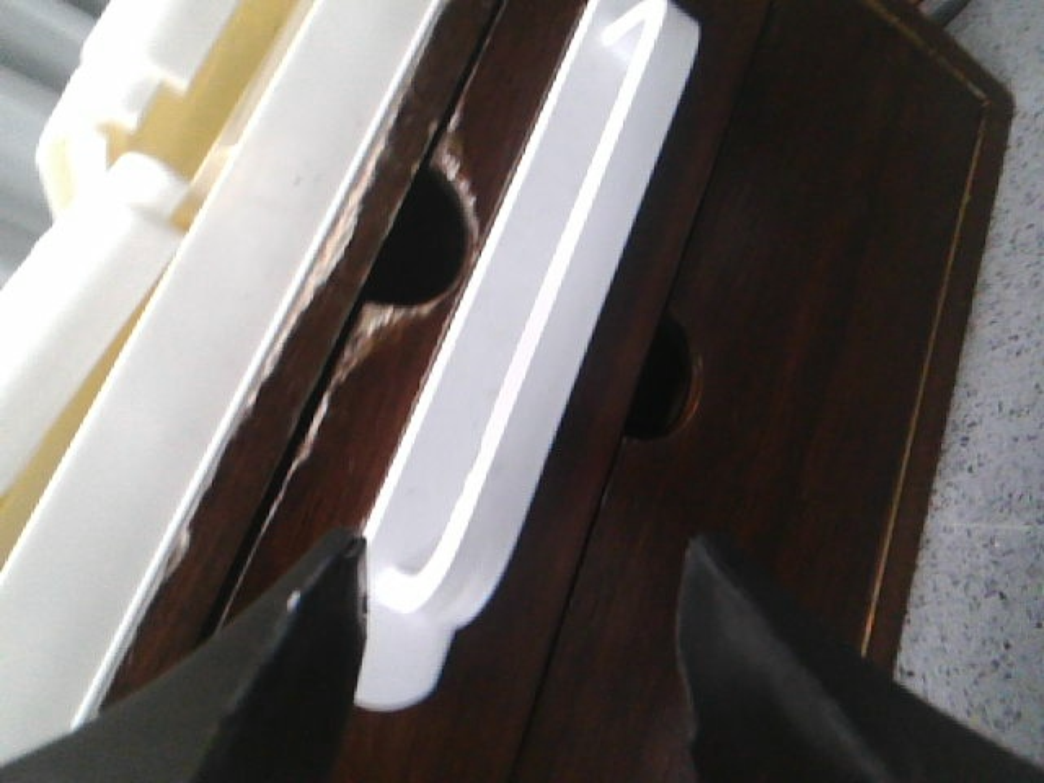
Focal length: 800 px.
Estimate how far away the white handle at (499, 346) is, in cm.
18.2
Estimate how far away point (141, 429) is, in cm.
17.3
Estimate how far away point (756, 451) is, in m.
0.233
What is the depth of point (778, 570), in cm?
23.2
